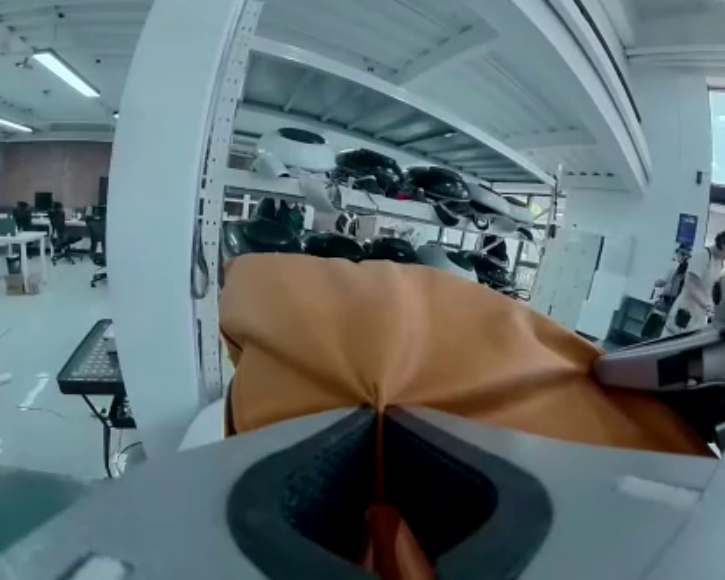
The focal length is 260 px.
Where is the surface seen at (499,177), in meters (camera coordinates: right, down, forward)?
(0.998, -0.814, 1.698)

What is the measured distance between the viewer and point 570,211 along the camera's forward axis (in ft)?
11.55

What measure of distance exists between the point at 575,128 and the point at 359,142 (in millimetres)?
2687

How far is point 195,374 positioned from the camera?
729mm

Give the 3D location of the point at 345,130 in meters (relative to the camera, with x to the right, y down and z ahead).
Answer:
(-0.095, -0.869, 1.308)

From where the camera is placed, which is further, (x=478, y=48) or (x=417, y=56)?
(x=417, y=56)

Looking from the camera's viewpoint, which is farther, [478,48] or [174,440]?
[478,48]

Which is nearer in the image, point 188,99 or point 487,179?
point 188,99

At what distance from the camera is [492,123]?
2670 millimetres

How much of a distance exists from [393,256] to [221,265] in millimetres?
750

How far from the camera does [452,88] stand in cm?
213.5

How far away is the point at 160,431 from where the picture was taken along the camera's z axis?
682 mm

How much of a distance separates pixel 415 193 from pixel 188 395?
1070mm

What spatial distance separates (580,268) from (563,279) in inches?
12.51

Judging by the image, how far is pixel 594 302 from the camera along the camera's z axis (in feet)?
10.54

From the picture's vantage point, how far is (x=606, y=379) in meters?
0.15

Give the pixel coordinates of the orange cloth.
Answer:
(405, 346)

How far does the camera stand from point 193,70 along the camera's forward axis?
1.532 ft
